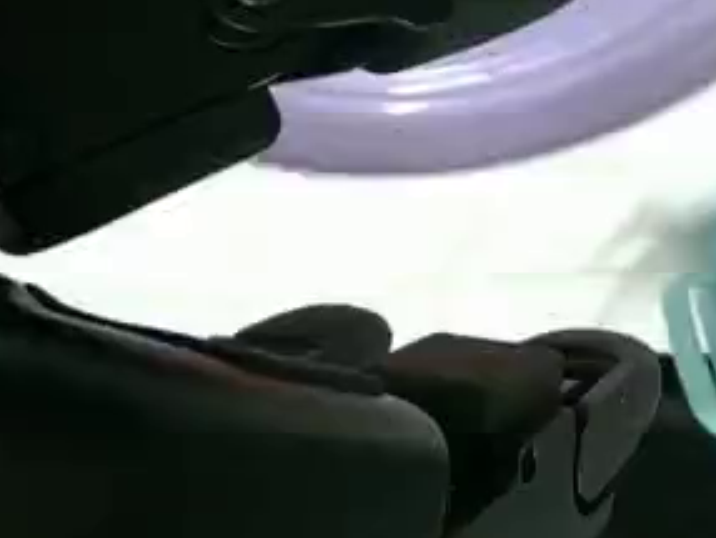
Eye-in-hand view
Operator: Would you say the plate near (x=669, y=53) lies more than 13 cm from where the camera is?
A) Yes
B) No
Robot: A
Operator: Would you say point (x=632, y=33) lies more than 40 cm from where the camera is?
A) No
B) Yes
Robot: A
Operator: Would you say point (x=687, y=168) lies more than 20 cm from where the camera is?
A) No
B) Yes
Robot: B
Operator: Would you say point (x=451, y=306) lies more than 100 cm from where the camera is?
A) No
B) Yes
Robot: A
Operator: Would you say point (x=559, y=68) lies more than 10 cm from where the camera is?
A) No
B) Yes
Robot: B
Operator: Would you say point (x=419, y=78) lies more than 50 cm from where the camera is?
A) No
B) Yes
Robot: A
